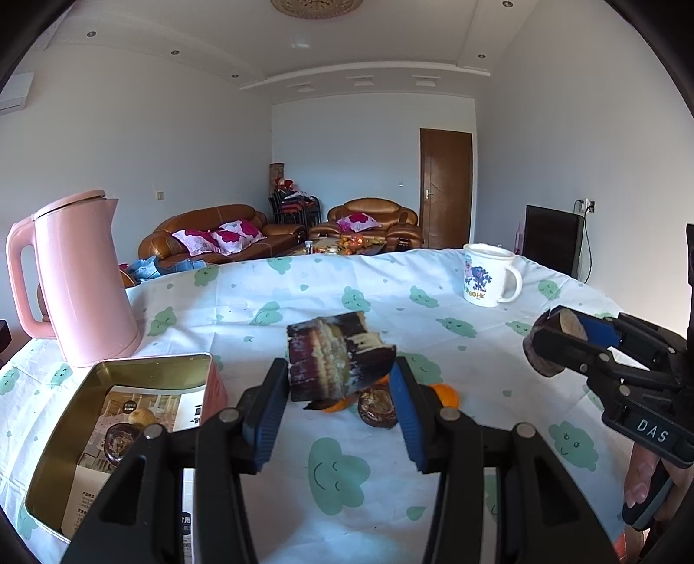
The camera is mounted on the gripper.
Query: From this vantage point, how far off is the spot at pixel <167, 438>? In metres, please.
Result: I'd say 0.062 m.
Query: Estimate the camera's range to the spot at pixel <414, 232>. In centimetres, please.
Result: It's roughly 339.5 cm from the lens.
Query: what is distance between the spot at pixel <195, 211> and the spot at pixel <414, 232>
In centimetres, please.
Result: Around 275.7 cm.
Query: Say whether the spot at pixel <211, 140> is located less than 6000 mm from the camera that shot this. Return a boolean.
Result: true
